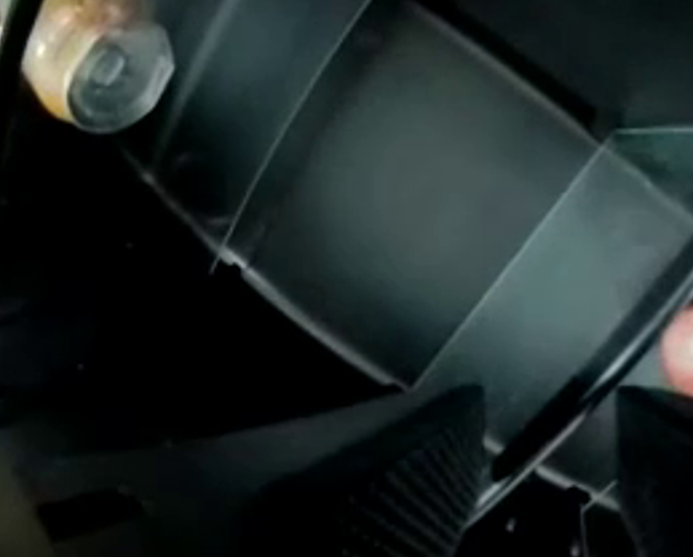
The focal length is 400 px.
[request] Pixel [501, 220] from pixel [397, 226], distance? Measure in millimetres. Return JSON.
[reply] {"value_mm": 83}
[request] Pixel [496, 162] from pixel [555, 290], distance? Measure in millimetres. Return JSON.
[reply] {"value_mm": 110}
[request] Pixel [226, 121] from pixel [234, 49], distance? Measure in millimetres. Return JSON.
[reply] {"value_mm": 58}
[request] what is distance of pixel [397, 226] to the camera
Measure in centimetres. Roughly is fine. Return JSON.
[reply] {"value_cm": 32}
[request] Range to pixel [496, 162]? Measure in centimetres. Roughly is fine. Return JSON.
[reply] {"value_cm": 27}
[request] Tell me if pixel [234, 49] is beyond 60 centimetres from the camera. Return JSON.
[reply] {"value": false}
